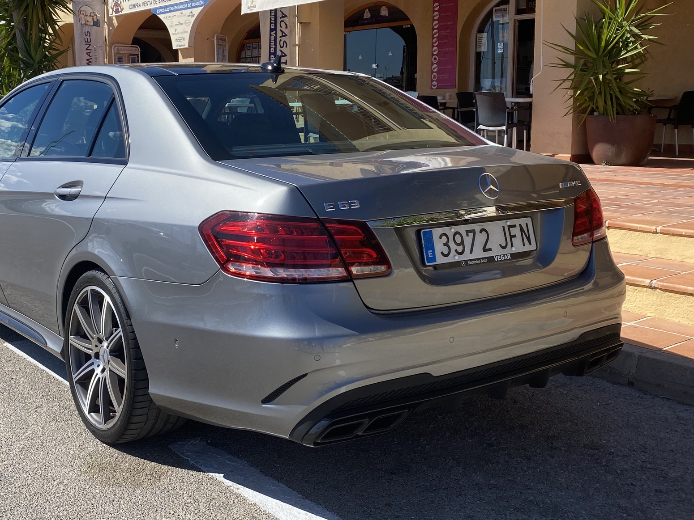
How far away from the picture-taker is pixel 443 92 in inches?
642

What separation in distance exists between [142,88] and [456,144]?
4.38 feet

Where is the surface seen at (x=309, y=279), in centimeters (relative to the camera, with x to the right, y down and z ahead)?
(-12, 6, 252)

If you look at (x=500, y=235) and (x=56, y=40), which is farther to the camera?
(x=56, y=40)

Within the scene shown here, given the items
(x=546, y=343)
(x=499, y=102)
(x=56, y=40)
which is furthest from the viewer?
(x=56, y=40)

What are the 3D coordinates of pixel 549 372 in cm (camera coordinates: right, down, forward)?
(71, 40, 303)

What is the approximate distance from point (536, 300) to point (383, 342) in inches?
26.9

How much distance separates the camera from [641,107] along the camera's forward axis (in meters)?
10.3

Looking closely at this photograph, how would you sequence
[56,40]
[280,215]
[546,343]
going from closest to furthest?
1. [280,215]
2. [546,343]
3. [56,40]

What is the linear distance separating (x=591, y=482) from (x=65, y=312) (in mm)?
2147

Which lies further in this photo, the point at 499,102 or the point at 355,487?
the point at 499,102

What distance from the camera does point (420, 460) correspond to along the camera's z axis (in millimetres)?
3236

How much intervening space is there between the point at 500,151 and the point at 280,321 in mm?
1329

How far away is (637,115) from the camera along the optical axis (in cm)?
1013

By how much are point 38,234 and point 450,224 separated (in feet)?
6.12

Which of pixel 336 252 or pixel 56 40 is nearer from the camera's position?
pixel 336 252

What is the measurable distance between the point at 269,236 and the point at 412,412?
2.36 feet

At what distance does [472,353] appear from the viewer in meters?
2.77

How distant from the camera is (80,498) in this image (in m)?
2.82

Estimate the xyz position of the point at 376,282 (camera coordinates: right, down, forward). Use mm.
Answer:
(90, 68, 2586)

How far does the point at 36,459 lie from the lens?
3.11 meters

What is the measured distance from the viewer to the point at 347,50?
62.5ft

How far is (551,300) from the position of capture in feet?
9.82
